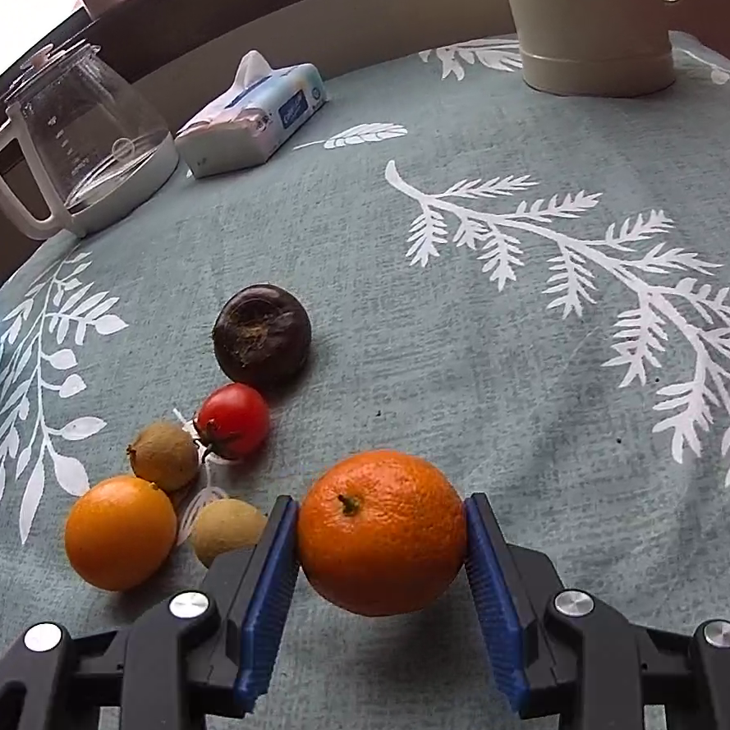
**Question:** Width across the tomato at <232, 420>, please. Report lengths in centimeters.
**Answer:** Around 2.6 centimeters, I'd say.

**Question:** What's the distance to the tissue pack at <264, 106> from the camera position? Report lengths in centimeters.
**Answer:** 37.0 centimeters from the camera.

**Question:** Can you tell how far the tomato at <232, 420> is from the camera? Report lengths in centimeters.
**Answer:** The depth is 17.3 centimeters.

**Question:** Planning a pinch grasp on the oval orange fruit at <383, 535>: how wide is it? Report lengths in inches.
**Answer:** The oval orange fruit at <383, 535>: about 1.4 inches.

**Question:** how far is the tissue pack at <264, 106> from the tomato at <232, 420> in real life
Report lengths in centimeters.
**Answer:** That's roughly 31.6 centimeters.

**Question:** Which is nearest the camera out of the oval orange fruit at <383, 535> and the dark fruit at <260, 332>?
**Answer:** The closer one is the oval orange fruit.

